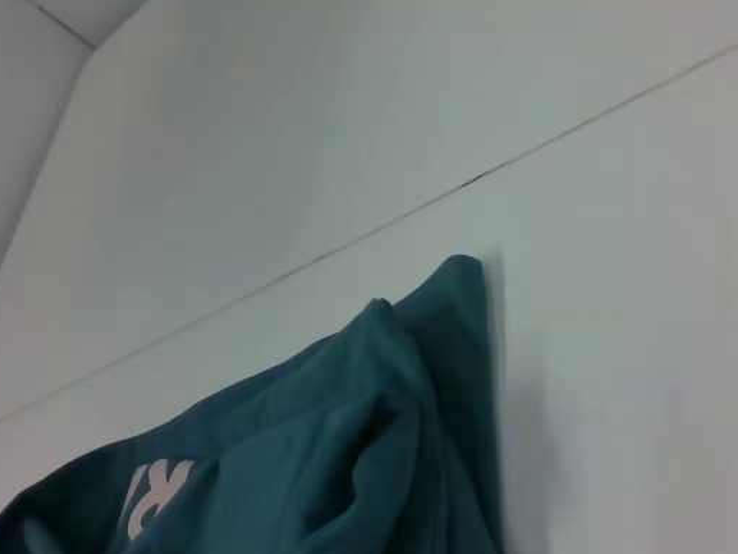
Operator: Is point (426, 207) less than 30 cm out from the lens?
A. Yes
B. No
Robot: B.
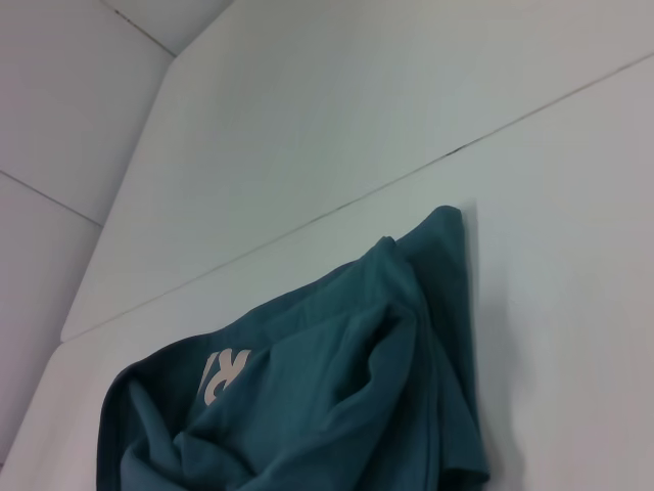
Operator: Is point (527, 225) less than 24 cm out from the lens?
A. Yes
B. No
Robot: B.
